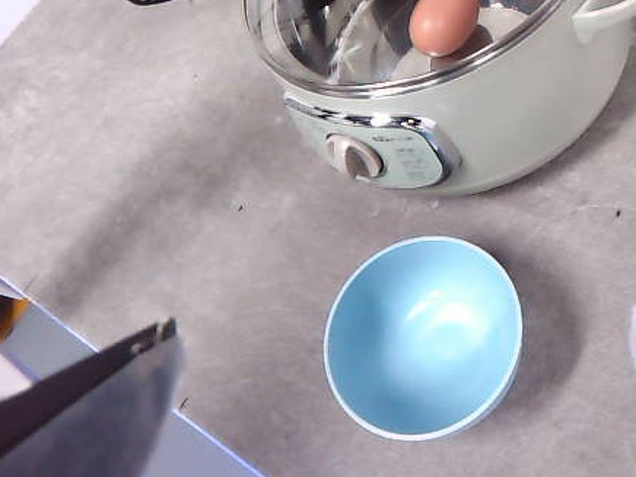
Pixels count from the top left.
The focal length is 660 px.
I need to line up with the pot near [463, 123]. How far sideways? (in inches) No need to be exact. 1 inch right to line up with the pot near [463, 123].
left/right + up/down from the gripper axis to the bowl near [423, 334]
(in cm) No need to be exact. To center the bowl near [423, 334] on the tool axis, the gripper moves 1 centimetre to the right and 16 centimetres down.
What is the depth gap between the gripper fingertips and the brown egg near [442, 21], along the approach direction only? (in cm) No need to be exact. 35 centimetres more.
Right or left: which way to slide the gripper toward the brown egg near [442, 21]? That's right.
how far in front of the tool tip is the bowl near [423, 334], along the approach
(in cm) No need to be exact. Roughly 25 centimetres ahead of the tips.
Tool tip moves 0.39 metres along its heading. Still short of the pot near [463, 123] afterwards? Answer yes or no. no
